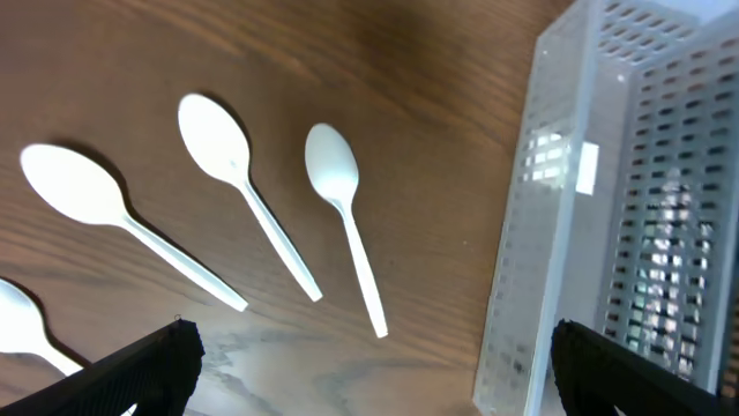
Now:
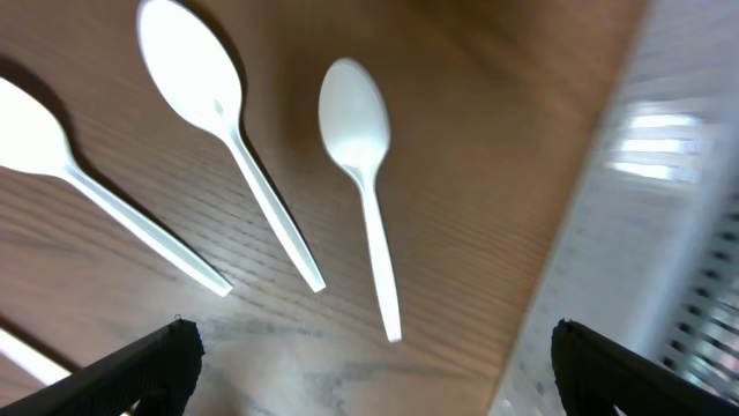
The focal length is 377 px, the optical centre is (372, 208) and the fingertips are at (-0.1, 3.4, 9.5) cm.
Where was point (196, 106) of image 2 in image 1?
[217, 165]
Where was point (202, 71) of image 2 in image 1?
[221, 139]
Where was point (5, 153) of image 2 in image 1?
[79, 210]
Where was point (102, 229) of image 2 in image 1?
[146, 265]
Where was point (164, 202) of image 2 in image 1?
[194, 239]
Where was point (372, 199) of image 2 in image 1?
[351, 222]
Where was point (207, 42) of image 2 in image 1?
[225, 120]
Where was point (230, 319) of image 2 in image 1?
[246, 331]
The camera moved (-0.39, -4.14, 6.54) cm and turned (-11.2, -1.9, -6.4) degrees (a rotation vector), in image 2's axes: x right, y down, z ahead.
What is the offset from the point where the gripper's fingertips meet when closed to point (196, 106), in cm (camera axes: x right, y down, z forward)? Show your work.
Same point in image 1: (217, 165)
Lens distortion: small
Without the rotation = (217, 165) rotated by (11.2, 1.9, 6.4) degrees = (235, 72)
Parallax in x = 235 − 196 = 39 px
Pixels from centre = 235 − 372 = -137 px
Depth = (focal length × move right − pixels from centre × move ahead) ÷ parallax = (377 × (-0.39) − (-137) × 6.54) ÷ 39 = (-147.03 − (-895.98)) ÷ 39 = 748.95 ÷ 39 = 19.2 cm
Right of the camera = (x − centre x) × depth ÷ focal length = (196 − 372) × 19.2 ÷ 377 = -9.0 cm
Down from the camera = (y − centre y) × depth ÷ focal length = (106 − 208) × 19.2 ÷ 377 = -5.2 cm
Offset = (right, down, depth) − fingertips = (-9.0, -5.2, 19.2) − (-0.1, 3.4, 9.5) = (-8.9, -8.6, 9.7) cm
Is that point where the fingertips would close? no
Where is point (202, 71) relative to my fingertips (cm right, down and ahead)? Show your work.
Same point in image 1: (221, 139)
Lens distortion: small
Without the rotation = (221, 139) rotated by (11.2, 1.9, 6.4) degrees = (240, 44)
Parallax in x = 240 − 202 = 38 px
Pixels from centre = 240 − 372 = -132 px
Depth = (focal length × move right − pixels from centre × move ahead) ÷ parallax = (377 × (-0.39) − (-132) × 6.54) ÷ 38 = (-147.03 − (-863.28)) ÷ 38 = 716.25 ÷ 38 = 18.8 cm
Right of the camera = (x − centre x) × depth ÷ focal length = (202 − 372) × 18.8 ÷ 377 = -8.5 cm
Down from the camera = (y − centre y) × depth ÷ focal length = (71 − 208) × 18.8 ÷ 377 = -6.8 cm
Offset = (right, down, depth) − fingertips = (-8.5, -6.8, 18.8) − (-0.1, 3.4, 9.5) = (-8.4, -10.2, 9.3) cm
Is that point where the fingertips would close? no
